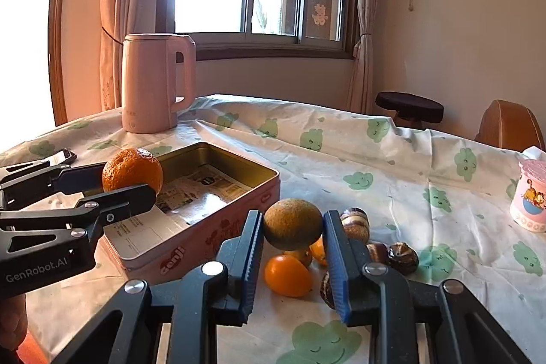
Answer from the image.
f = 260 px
Please say whether the orange near <131, 166> appears left or right of the brownish round fruit near <293, 222> in the photo.
Answer: Left.
Quick one: the brownish round fruit near <293, 222> wider than 5 centimetres? Answer yes or no.
Answer: No.
Which is it in the photo: is the brownish round fruit near <293, 222> up or down from the orange near <131, 166>?
Answer: Down.
